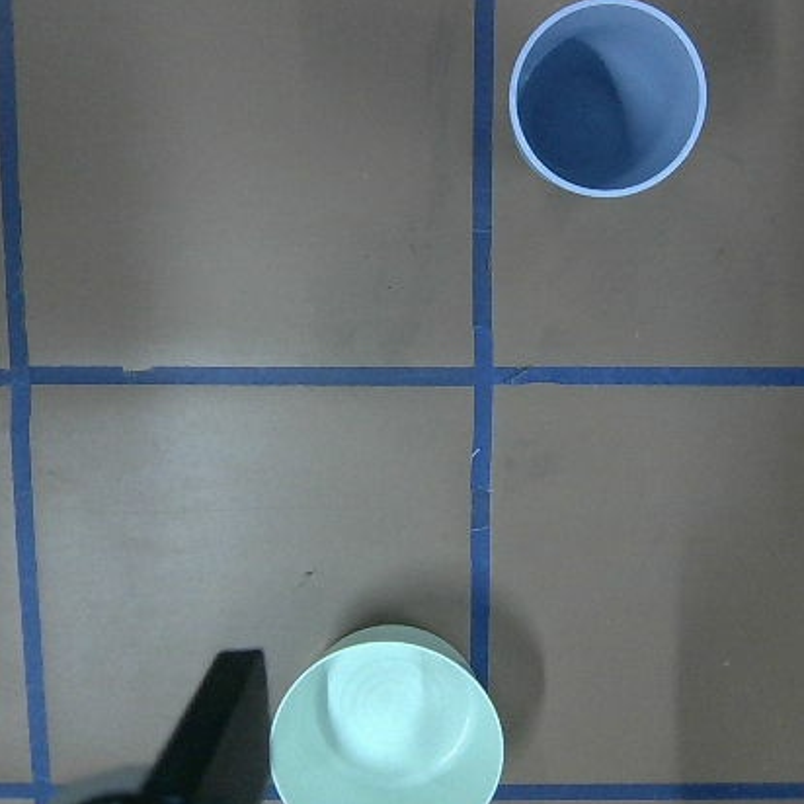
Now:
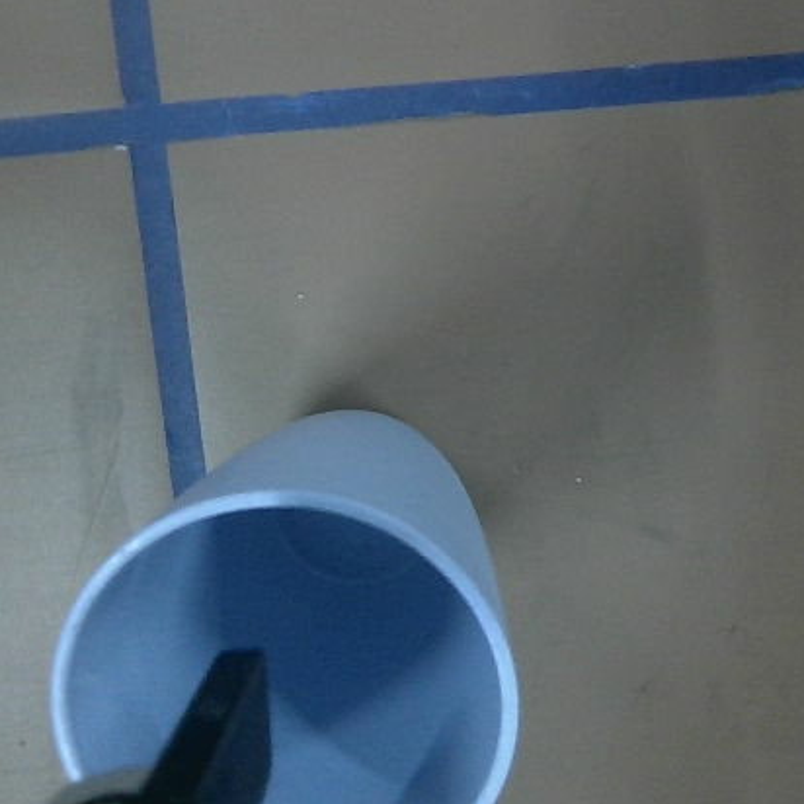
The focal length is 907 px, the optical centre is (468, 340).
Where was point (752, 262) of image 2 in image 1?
[798, 8]
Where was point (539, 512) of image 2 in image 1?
hidden
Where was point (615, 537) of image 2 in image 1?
[712, 159]
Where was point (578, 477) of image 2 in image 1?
hidden
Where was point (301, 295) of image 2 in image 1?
[558, 5]
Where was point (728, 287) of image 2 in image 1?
[785, 21]
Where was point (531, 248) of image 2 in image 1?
out of view
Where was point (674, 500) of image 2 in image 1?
[746, 140]
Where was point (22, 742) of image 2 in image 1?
[367, 255]
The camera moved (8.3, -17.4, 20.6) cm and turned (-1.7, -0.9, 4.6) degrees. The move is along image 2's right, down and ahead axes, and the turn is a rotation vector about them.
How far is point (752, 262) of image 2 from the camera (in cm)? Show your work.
Same point in image 1: (798, 8)
Lens distortion: small
Corrected for the turn = (798, 8) rotated by (1.7, 0.9, -4.6) degrees = (789, -51)
Disparity in y = -51 - 262 = -313 px
Pixels from centre = -51 - 340 = -391 px
Depth = (focal length * move down - pixels from centre * move ahead) / disparity = (907 * (-17.4) - (-391) * 20.6) / (-313) = (-15781.8 - (-8054.6)) / (-313) = -7727.2 / (-313) = 24.7 cm
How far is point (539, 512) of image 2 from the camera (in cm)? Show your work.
Same point in image 1: hidden, so can't triangulate
Depth ~ 25.6 cm
